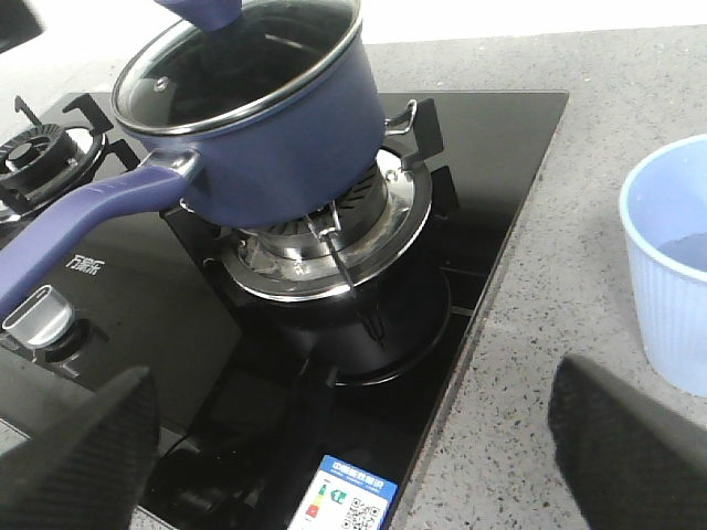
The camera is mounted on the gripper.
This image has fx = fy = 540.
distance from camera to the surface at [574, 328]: 0.31 m.
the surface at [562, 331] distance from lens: 0.31 m.
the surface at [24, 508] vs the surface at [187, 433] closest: The surface at [24, 508].
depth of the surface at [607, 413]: 0.10 m.
